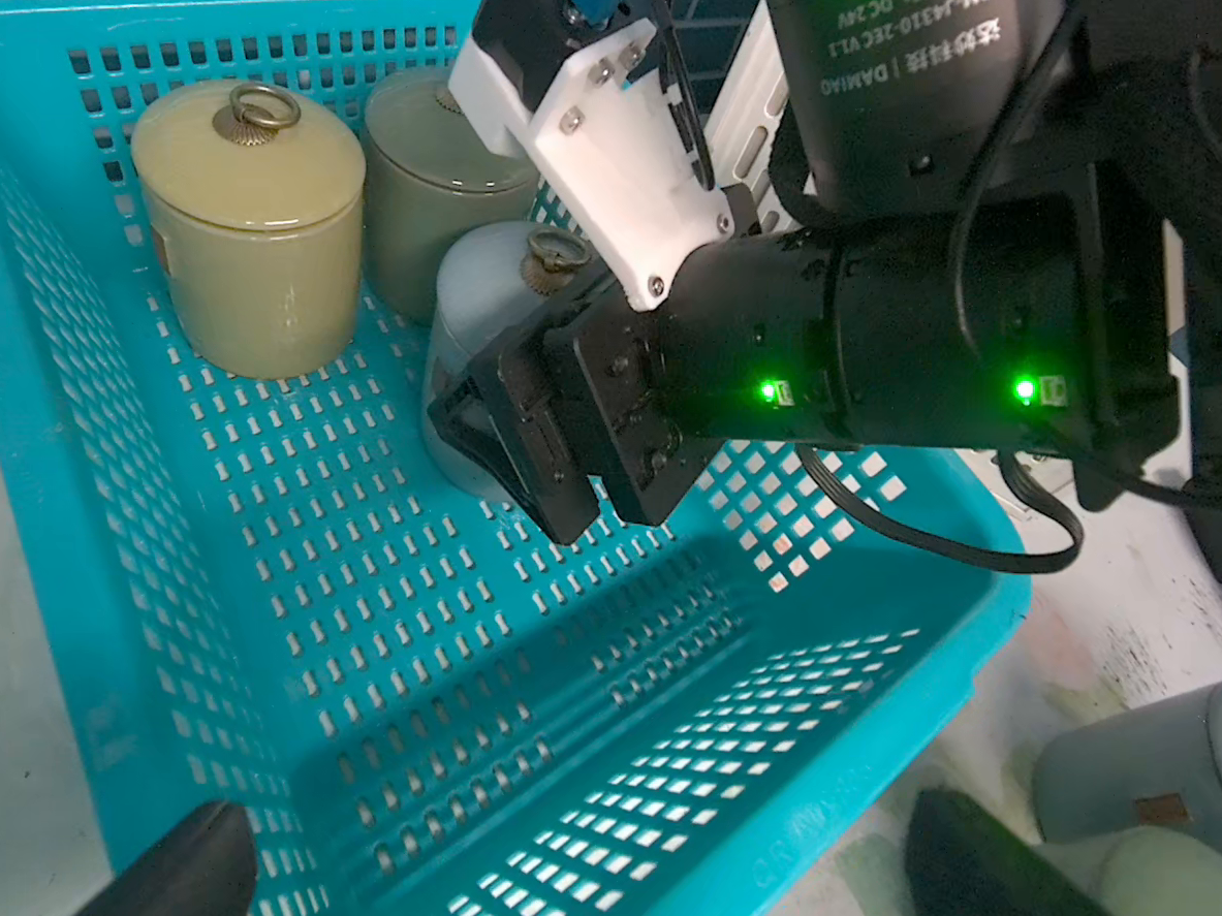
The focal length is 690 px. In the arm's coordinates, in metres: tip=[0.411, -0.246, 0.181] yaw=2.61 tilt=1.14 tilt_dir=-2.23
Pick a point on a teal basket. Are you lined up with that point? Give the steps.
Teal basket: pixel (542, 749)
Going straight down, the gripper lands at: (446, 896)
Gap right in the picture ≈ 0.033 m
Gap up in the picture ≈ 0.046 m
Picture right, in the arm's axes = (cos(yaw), sin(yaw)) = (cos(2.61), sin(2.61)) = (-0.862, 0.507)
Picture up, in the arm's axes = (-sin(yaw), cos(yaw)) = (-0.507, -0.862)
Move = gap right * picture right + gap up * picture up = 0.033 * (-0.862, 0.507) + 0.046 * (-0.507, -0.862) = (-0.052, -0.023) m
Goal = tip + move = (0.411, -0.246) + (-0.052, -0.023) = (0.359, -0.269) m
Distance to move = sqrt((-0.052)^2 + (-0.023)^2) = 0.057 m
Lined up (within 0.02 m)? 0.057 >= 0.02, so no
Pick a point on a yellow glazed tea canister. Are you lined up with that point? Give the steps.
Yellow glazed tea canister: pixel (246, 159)
Going straight down, the gripper lands at: (446, 896)
Gap right in the picture ≈ -0.105 m
Gap up in the picture ≈ 0.200 m
Picture right, in the arm's axes = (cos(yaw), sin(yaw)) = (cos(2.61), sin(2.61)) = (-0.862, 0.507)
Picture up, in the arm's axes = (-sin(yaw), cos(yaw)) = (-0.507, -0.862)
Move = gap right * picture right + gap up * picture up = -0.105 * (-0.862, 0.507) + 0.200 * (-0.507, -0.862) = (-0.011, -0.226) m
Goal = tip + move = (0.411, -0.246) + (-0.011, -0.226) = (0.400, -0.472) m
Distance to move = sqrt((-0.011)^2 + (-0.226)^2) = 0.226 m
Lined up (within 0.02 m)? 0.226 >= 0.02, so no
